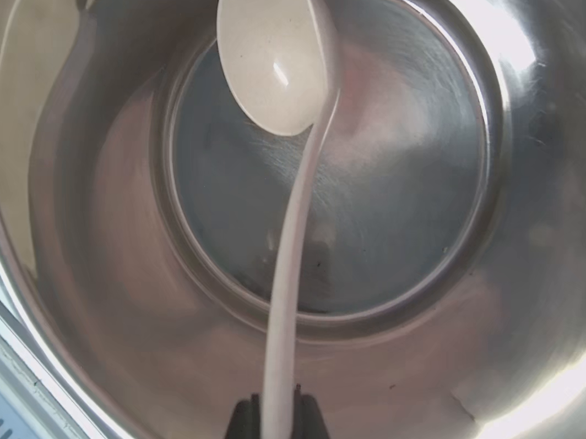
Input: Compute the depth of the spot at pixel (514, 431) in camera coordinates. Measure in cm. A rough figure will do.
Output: 14 centimeters
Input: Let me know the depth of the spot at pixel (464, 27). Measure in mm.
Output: 221 millimeters
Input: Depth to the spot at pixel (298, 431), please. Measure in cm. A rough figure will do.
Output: 8 centimeters
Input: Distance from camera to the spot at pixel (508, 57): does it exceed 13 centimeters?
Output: yes
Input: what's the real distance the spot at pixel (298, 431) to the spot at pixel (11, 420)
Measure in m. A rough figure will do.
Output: 0.34 meters
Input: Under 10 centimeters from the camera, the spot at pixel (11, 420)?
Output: no
